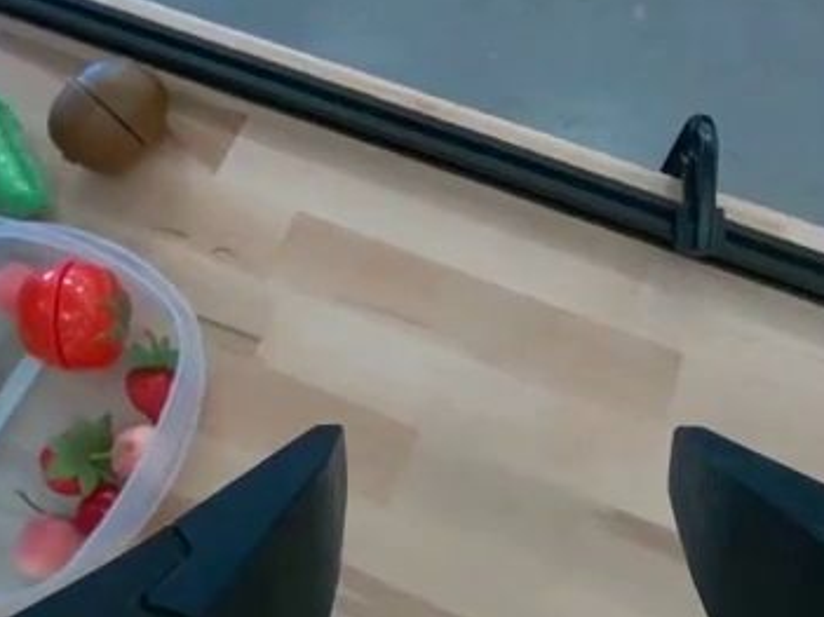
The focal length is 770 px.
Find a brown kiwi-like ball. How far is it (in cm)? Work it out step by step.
Location: (109, 118)
Endpoints: (67, 158), (152, 74)
Size in the image = √((152 − 67)² + (158 − 74)²) = 120 px
True size ≈ 6.4 cm
Distance = focal length × true size ÷ size in the image = 770 × 6.4 ÷ 120 = 41.1 cm
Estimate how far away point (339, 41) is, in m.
1.41
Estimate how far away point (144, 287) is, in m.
0.38
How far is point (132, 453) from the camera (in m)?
0.37
